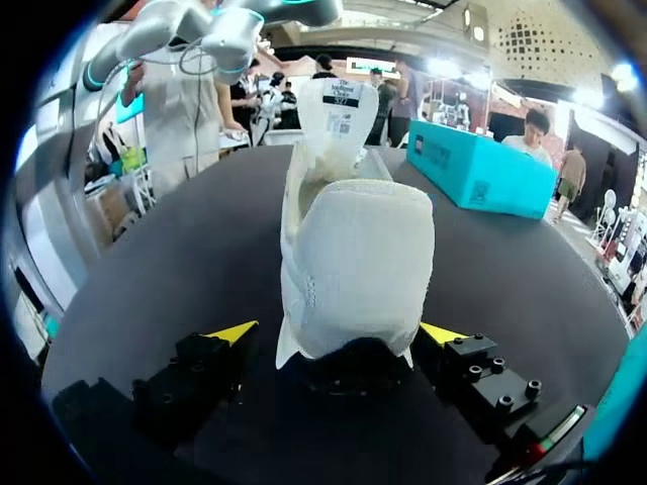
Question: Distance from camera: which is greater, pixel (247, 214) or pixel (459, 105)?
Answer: pixel (459, 105)

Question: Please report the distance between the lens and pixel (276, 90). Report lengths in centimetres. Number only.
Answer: 232.3

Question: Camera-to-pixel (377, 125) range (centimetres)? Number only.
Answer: 182.7

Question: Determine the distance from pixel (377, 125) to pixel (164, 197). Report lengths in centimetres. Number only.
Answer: 198.7

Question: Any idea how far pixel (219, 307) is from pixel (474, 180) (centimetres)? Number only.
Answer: 41.8

